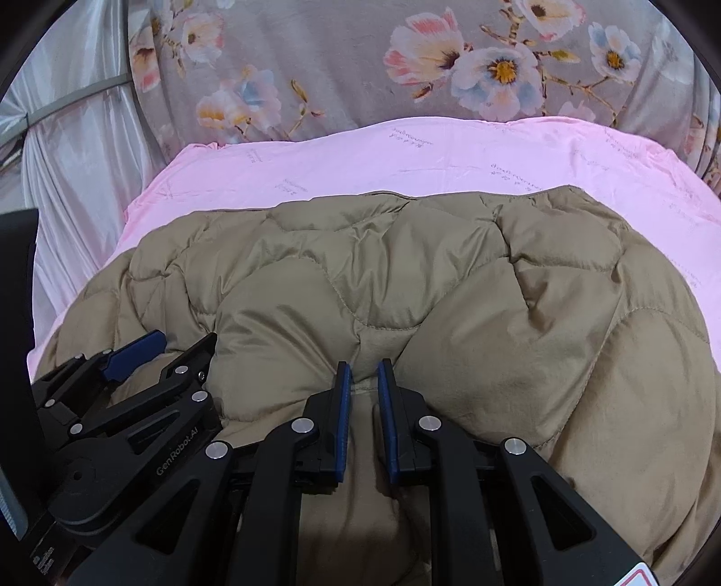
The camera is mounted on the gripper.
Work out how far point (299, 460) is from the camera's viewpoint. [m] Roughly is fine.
Estimated at 0.07 m.

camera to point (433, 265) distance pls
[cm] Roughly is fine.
Approximately 13 cm.

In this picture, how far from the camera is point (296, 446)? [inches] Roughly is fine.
Roughly 3 in from the viewpoint.

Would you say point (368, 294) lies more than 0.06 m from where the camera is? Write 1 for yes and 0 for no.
1

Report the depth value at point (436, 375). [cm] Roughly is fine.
The camera is 10 cm from point (436, 375).

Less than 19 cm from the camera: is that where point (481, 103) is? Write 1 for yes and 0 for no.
0

